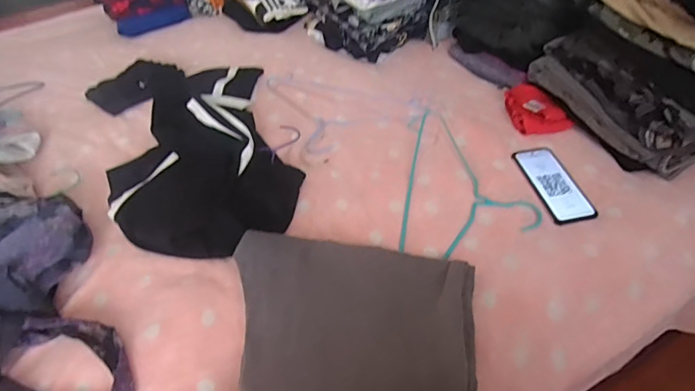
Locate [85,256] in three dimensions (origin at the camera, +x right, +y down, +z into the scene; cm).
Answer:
(-41.5, 9.7, 69.4)

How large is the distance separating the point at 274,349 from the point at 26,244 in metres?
0.43

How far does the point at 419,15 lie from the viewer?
1083 millimetres

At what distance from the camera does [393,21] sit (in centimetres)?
102.5

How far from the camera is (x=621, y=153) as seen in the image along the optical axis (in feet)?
2.55

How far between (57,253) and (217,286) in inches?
9.59

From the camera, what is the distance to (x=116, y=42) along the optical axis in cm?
124.7

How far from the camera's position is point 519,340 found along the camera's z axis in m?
0.61

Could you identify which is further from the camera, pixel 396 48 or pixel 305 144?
pixel 396 48

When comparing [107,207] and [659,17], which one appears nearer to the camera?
[659,17]

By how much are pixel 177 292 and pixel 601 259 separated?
0.65 m

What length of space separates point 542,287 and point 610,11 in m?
0.46

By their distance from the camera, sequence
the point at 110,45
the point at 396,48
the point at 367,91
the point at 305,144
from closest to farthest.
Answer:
the point at 305,144 < the point at 367,91 < the point at 396,48 < the point at 110,45

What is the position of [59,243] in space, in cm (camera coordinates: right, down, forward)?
(-43.7, 7.2, 66.3)

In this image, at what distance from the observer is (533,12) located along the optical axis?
892mm

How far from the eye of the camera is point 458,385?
511mm

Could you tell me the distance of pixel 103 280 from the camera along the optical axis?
677mm

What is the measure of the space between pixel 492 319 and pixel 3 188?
2.794ft

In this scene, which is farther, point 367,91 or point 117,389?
point 367,91

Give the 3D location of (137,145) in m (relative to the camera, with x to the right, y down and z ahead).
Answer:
(-0.430, -0.102, 0.898)

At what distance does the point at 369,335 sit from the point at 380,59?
2.545 ft

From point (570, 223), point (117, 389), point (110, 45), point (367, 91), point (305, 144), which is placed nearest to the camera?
point (117, 389)

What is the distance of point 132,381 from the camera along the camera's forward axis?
0.56m
